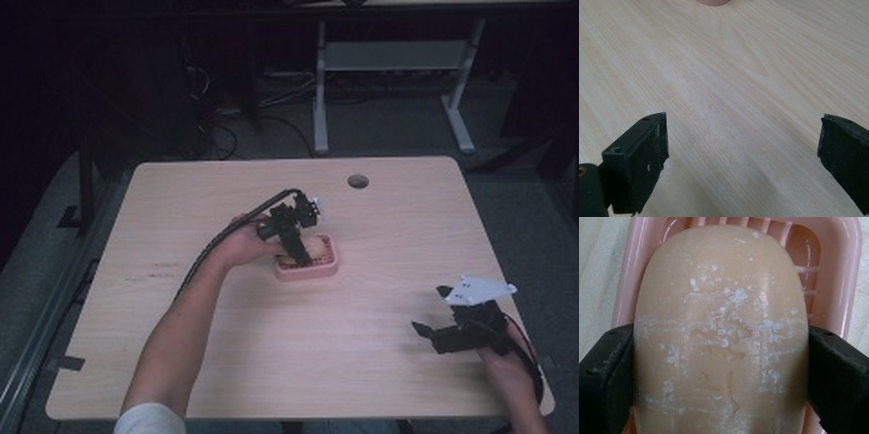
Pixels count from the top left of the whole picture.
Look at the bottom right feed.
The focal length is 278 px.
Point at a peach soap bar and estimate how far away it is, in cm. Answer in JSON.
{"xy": [721, 346], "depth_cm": 7.4}
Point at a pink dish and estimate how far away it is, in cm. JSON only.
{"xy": [843, 249], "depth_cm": 10.1}
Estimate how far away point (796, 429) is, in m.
0.082
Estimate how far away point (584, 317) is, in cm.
13.6
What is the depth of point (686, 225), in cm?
12.3
